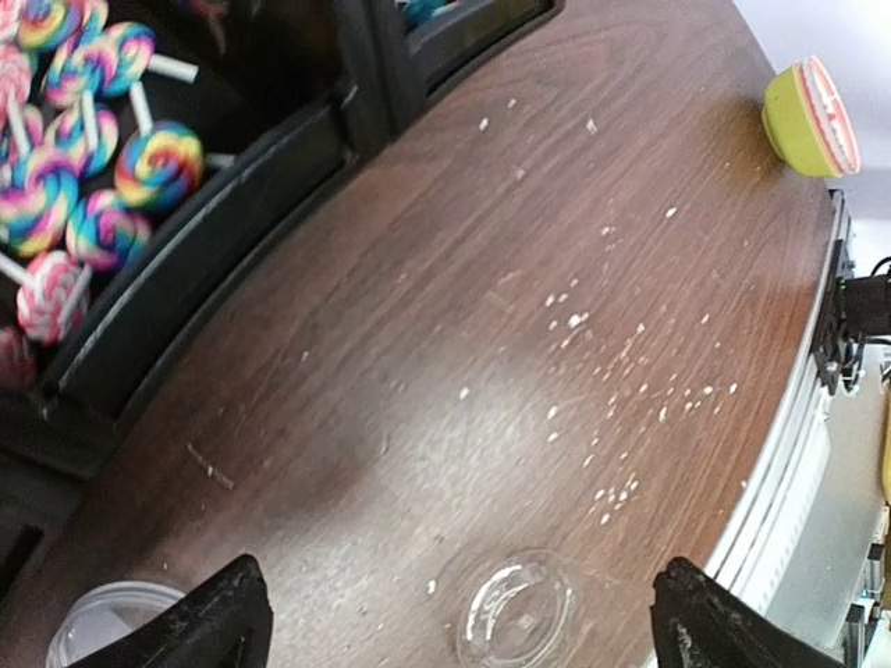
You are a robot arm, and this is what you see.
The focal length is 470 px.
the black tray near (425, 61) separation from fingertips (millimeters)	138
